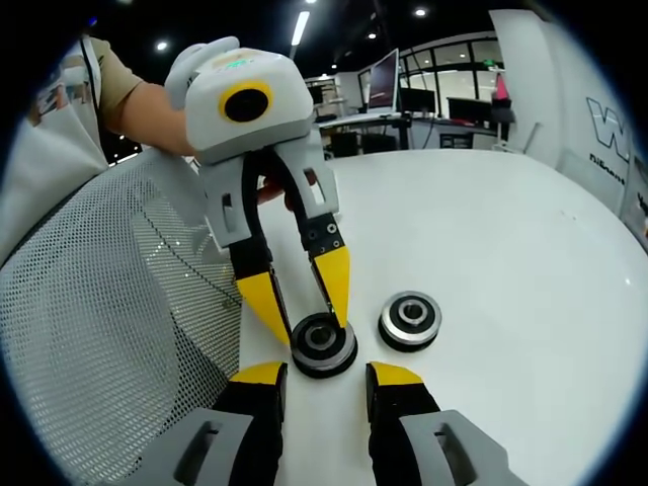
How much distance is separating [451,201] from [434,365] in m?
0.250

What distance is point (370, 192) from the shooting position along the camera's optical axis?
327mm

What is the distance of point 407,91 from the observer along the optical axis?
69.00 inches

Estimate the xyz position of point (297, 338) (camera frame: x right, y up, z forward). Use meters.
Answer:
(-0.019, -0.053, 0.129)

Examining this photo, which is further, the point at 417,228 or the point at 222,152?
the point at 417,228

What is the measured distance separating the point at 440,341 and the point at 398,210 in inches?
7.53

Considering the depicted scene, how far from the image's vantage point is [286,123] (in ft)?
0.345

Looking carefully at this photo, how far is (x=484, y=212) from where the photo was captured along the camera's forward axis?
245 millimetres

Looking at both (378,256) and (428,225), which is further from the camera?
(428,225)

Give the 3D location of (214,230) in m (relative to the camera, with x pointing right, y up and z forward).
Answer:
(-0.069, 0.016, 0.118)

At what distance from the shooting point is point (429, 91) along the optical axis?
1.769 metres

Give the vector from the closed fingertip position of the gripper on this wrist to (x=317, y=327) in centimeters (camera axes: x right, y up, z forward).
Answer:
(-1.0, 1.6, 0.7)

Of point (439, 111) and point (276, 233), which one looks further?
point (439, 111)

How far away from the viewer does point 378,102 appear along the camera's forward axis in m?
0.624

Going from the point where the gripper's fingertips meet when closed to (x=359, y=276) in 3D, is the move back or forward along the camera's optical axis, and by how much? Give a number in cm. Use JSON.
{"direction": "forward", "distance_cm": 6.5}

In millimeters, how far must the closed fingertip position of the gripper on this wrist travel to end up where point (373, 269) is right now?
93

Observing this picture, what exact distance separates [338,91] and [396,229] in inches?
181.20

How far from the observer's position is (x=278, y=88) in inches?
3.42

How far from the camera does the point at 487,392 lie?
3.46 inches

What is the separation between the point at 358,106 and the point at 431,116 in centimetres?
227.9

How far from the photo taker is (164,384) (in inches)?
4.86

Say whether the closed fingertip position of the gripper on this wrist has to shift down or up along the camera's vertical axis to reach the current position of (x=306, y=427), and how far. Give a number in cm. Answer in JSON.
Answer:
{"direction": "down", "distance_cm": 4.0}

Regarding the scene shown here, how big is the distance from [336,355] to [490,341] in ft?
0.378

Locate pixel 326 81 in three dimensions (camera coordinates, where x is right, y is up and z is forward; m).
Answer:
(-0.006, 3.648, 3.370)

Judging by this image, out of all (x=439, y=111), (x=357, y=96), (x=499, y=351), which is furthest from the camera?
(x=357, y=96)

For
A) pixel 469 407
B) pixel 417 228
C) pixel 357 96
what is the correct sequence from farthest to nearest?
pixel 357 96, pixel 417 228, pixel 469 407

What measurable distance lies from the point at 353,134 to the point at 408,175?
2.909 m
